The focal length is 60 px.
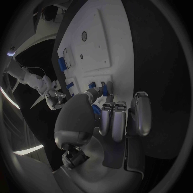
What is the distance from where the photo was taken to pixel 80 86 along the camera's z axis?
0.804ft

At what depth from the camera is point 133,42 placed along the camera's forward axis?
0.067 m

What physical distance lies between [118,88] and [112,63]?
0.049 metres

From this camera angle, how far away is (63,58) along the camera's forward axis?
226 millimetres

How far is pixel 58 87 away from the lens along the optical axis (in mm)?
1273

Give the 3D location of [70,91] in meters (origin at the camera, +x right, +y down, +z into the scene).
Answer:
(-0.173, -0.028, 0.332)

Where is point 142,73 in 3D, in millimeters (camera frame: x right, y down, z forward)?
(88, -37, 81)

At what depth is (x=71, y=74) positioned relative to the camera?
25.1cm

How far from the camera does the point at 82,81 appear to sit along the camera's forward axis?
0.218m

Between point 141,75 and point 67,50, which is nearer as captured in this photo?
point 141,75

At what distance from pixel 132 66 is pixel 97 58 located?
0.262 ft

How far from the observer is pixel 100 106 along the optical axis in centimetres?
21.5

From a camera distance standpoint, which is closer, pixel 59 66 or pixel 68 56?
pixel 68 56

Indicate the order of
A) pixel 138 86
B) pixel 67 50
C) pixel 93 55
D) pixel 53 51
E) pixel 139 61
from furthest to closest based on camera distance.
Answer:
pixel 53 51 > pixel 67 50 > pixel 93 55 > pixel 138 86 > pixel 139 61

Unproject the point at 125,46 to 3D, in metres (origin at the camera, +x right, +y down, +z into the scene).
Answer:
(0.051, -0.075, 0.076)

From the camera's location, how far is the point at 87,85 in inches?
7.50

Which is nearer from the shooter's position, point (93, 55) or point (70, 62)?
point (93, 55)

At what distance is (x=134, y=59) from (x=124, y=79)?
0.128ft

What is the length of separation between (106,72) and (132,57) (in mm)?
69

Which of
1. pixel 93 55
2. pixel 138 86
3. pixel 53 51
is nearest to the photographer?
pixel 138 86

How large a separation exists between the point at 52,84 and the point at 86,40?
0.330 meters

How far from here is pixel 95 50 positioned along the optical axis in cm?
11.0
